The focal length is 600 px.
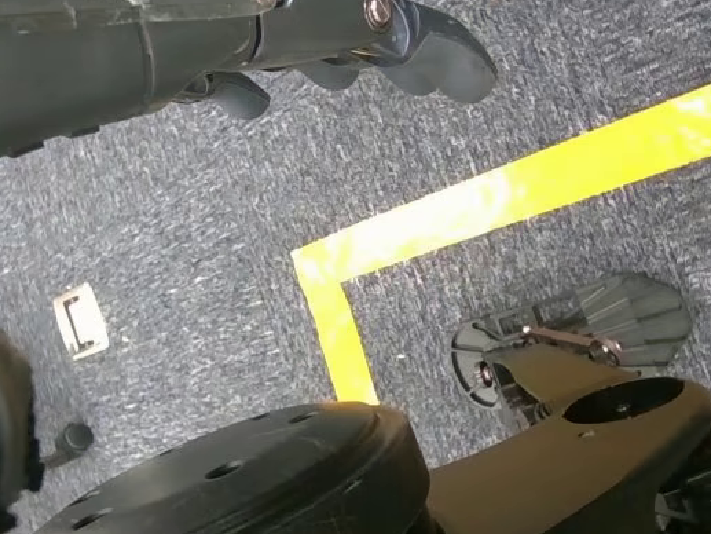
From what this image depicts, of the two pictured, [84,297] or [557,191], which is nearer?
[557,191]

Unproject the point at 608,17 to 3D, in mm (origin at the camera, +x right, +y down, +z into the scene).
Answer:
(191, -189, 446)

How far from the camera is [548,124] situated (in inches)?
18.66

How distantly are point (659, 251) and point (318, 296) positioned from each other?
0.310 metres

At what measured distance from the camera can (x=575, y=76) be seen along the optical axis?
46.1 centimetres

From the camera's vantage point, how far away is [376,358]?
576mm

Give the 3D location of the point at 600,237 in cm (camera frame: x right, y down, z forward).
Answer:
(19.2, -2.3, 46.6)

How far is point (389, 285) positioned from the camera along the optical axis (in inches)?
22.04

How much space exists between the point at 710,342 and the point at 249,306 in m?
0.429

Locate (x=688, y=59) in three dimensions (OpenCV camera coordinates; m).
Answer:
(0.241, -0.150, 0.427)

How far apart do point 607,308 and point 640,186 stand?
0.096 m

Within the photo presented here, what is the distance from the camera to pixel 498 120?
49.1 centimetres

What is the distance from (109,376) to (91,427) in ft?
0.285

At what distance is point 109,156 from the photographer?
0.720 m

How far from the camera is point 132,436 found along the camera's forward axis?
2.507 feet

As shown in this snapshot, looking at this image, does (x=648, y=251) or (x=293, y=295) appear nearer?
(x=648, y=251)

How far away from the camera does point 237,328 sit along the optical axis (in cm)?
65.8

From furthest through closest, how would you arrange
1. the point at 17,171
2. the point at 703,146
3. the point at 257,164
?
the point at 17,171 > the point at 257,164 > the point at 703,146

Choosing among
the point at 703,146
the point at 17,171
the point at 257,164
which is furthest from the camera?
the point at 17,171

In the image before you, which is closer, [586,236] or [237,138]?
[586,236]

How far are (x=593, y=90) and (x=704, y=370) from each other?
0.226 m

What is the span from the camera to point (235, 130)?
61.9cm

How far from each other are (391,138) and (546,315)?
0.205 meters
